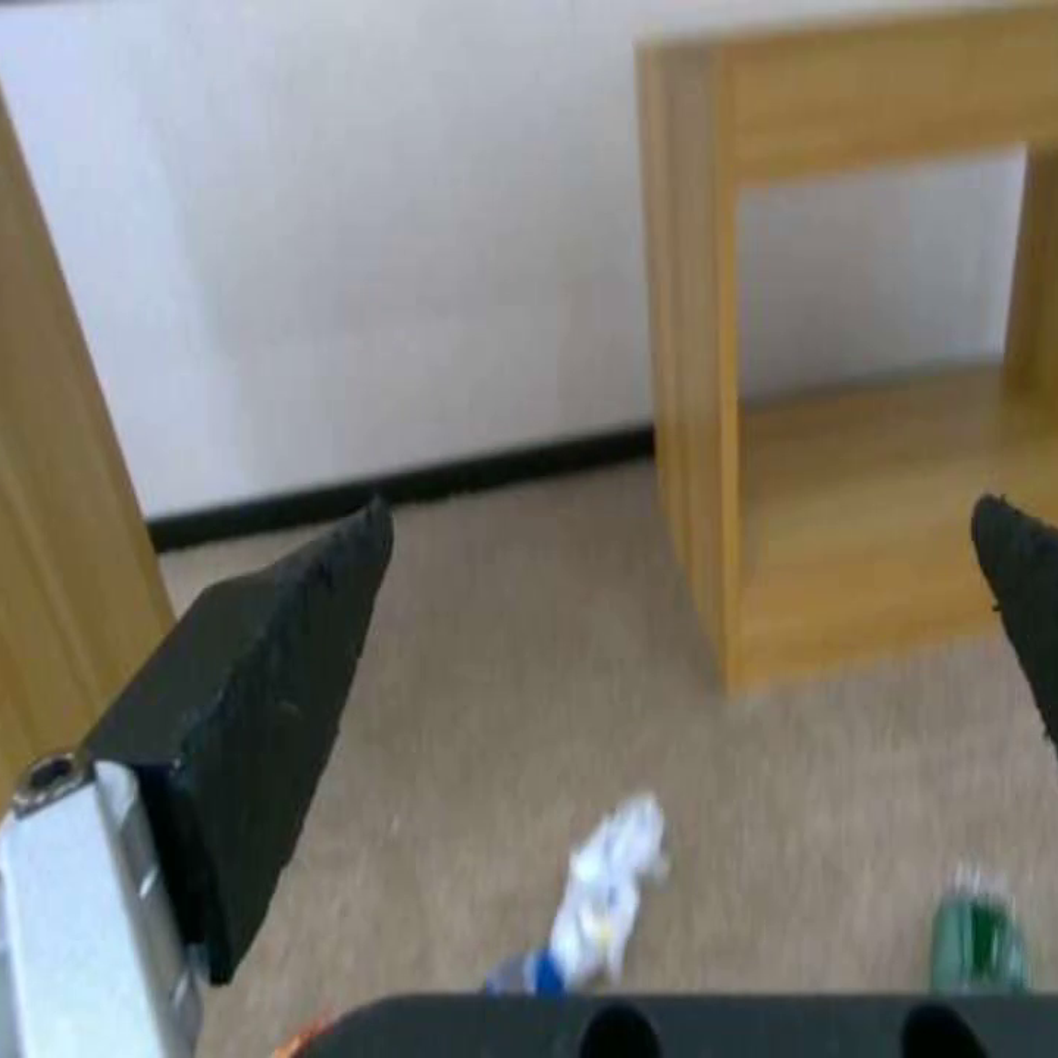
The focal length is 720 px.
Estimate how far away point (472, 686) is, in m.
0.785
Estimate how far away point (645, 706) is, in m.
0.739
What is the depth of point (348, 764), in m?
0.717
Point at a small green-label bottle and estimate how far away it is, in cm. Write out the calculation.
Pixel: (977, 938)
Edge pixels: (931, 932), (1022, 928)
Span in pixels = √((1022 - 931)² + (932 - 928)²) = 91 px
Real span ≈ 5.9 cm
Distance = focal length · real span / span in pixels = 720 · 5.9 / 91 = 46.7 cm
